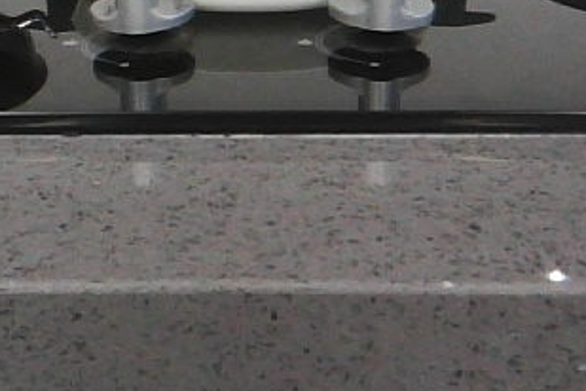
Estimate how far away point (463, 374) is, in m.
0.24
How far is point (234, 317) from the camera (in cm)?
23.6
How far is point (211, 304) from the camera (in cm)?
23.4
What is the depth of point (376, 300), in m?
0.23
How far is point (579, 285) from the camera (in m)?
0.23
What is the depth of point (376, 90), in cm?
35.9
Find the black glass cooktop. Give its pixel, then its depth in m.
(203, 6), 0.397 m
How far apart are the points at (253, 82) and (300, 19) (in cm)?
46.1
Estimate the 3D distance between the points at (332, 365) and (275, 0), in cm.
19.1
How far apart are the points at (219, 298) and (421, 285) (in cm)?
5.1
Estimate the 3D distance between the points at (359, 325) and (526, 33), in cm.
65.2
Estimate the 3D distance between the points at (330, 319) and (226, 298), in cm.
2.7
